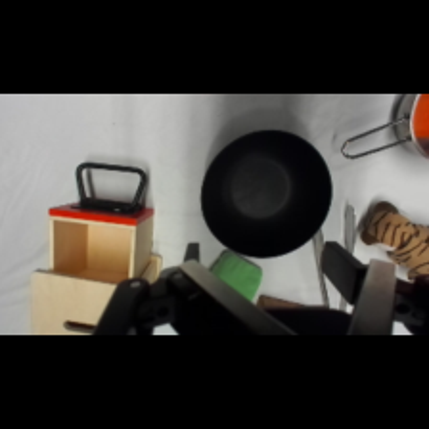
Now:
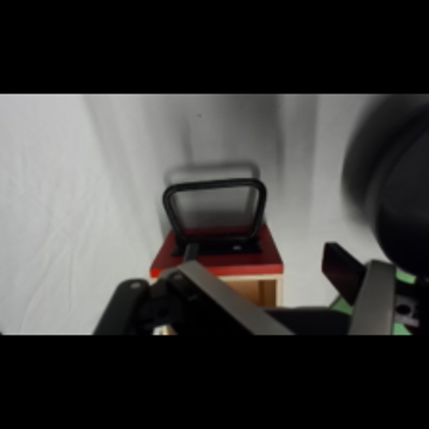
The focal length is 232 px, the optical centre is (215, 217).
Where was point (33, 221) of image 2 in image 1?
out of view
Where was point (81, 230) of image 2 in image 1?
[17, 189]
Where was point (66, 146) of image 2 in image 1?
[20, 126]
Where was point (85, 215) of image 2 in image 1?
[23, 178]
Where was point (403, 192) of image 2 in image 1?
[240, 199]
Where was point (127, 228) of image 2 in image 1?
[52, 193]
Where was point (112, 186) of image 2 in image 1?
[47, 160]
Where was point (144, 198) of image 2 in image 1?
[69, 172]
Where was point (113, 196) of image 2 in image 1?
[47, 167]
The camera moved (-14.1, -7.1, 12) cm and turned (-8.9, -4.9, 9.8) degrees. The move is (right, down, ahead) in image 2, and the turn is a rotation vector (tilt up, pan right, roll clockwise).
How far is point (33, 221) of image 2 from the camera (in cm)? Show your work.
Match in image 1: out of view, so can't triangulate
Depth ≈ 28.8 cm
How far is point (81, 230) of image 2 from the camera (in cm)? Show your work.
Match in image 1: (17, 189)
Lens distortion: small
Corrected for the turn = (17, 189) rotated by (8.9, 4.9, -9.8) degrees = (41, 186)
Shift in y = 186 - 230 = -44 px
Pixels from centre = 186 - 217 = -31 px
Depth = (focal length · move down - pixels from centre · move ahead) / shift = (232 · (-7.1) - (-31) · 12) / (-44) = (-1647.2 - (-372)) / (-44) = -1275.2 / (-44) = 29.0 cm
